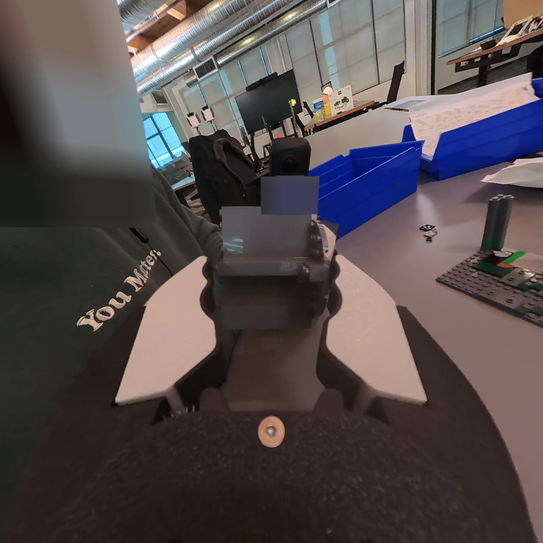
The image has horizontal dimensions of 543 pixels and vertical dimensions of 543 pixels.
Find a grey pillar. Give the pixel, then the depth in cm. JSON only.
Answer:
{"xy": [498, 223], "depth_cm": 28.0}

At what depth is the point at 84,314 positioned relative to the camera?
0.17 metres

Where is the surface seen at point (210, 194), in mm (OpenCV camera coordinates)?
(-358, -452, 1331)

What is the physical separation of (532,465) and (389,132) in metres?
1.11

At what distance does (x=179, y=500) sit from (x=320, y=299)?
111 mm

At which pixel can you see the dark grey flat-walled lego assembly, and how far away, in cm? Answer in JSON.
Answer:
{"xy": [264, 258], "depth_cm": 14.3}

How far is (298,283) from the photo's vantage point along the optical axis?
0.14 metres

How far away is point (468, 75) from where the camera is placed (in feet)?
16.16

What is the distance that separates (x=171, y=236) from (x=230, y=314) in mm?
210

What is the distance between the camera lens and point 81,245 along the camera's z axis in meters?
0.19

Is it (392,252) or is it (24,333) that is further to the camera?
(392,252)

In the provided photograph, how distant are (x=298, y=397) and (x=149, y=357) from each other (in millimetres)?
210

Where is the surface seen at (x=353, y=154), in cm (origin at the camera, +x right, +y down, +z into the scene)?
(22.5, -32.3, 62.8)

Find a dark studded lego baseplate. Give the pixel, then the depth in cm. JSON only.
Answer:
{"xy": [493, 288], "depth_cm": 25.5}

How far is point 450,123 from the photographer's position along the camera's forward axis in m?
0.58

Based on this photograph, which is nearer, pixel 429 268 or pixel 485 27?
pixel 429 268

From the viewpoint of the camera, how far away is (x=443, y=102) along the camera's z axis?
1.955ft

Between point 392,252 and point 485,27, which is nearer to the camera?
point 392,252

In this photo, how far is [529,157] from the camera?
468mm

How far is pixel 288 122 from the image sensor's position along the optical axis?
4.79 m
